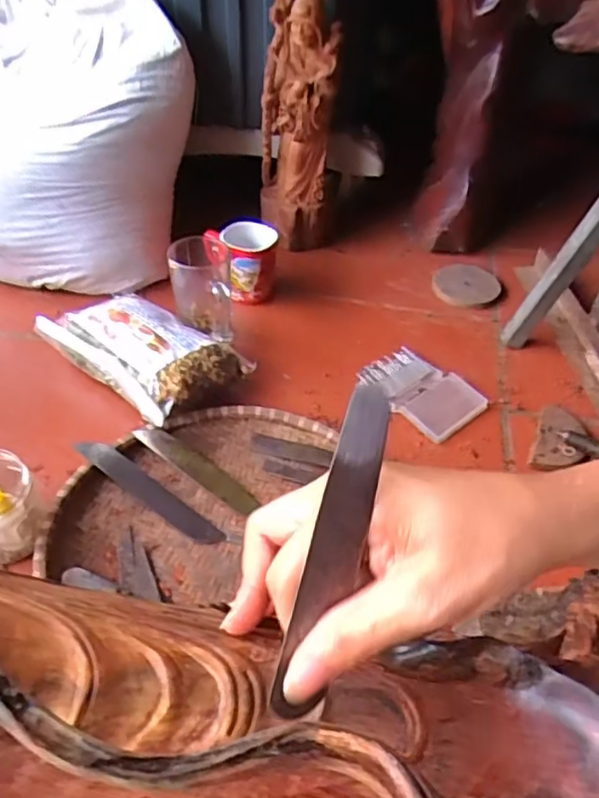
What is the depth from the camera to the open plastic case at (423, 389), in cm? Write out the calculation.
Edge pixels: (376, 360), (464, 427)
Actual size parallel to the image plane ~ 13.4 cm
Size in pixels = sqrt((464 - 376)**2 + (427 - 360)**2) = 111 px
Focal length ~ 640 px
Depth = focal length * actual size / size in pixels = 640 * 13.4 / 111 = 77.3 cm
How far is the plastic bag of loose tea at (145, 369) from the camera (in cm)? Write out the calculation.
Edge pixels: (35, 318), (254, 369)
Actual size parallel to the image plane ~ 26.9 cm
Size in pixels = sqrt((254 - 35)**2 + (369 - 318)**2) = 225 px
Depth = focal length * actual size / size in pixels = 640 * 26.9 / 225 = 76.5 cm
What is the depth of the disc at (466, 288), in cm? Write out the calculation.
Edge pixels: (431, 285), (502, 286)
Actual size parallel to the image plane ~ 10.6 cm
Size in pixels = sqrt((502 - 431)**2 + (286 - 285)**2) = 71 px
Depth = focal length * actual size / size in pixels = 640 * 10.6 / 71 = 95.5 cm
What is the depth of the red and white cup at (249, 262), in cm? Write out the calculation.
Edge pixels: (249, 220), (249, 304)
Actual size parallel to the image plane ~ 11.8 cm
Size in pixels = 304 - 220 = 84 px
Depth = focal length * actual size / size in pixels = 640 * 11.8 / 84 = 89.9 cm
